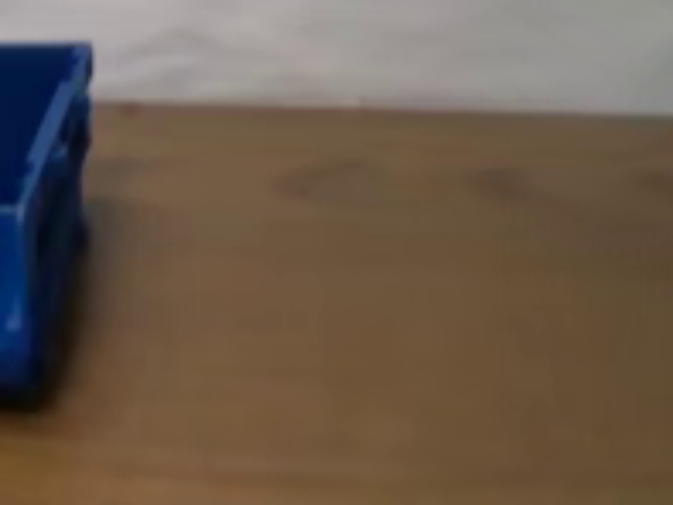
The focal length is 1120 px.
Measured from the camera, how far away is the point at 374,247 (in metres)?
0.494

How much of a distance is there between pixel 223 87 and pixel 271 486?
29.2 centimetres

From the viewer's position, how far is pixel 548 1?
585 millimetres

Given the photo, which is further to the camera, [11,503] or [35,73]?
[35,73]

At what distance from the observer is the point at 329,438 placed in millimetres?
383

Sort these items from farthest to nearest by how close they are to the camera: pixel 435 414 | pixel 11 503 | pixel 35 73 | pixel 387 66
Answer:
pixel 387 66
pixel 35 73
pixel 435 414
pixel 11 503

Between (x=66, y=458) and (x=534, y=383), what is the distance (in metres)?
0.166

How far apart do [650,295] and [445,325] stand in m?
0.083

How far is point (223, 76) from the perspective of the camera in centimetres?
59.6

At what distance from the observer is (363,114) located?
1.989 ft

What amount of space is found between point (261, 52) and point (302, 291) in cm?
17.9

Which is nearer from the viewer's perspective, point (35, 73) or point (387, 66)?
point (35, 73)

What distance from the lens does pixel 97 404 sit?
386mm

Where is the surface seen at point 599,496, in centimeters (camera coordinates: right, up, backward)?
(7.7, -7.5, -37.3)

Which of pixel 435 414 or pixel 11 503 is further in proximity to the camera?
pixel 435 414

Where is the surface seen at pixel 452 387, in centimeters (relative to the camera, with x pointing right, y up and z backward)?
(3.8, -4.7, -41.4)

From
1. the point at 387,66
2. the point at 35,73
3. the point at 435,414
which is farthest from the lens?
the point at 387,66

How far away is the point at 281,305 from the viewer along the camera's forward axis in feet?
1.476

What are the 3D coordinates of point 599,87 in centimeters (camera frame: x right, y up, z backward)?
(12.3, 8.1, -60.8)

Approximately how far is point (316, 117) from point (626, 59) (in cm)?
14.8

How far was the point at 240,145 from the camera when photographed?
572 millimetres

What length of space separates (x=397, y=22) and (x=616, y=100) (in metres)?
0.115

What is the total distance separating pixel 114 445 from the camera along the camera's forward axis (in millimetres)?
368
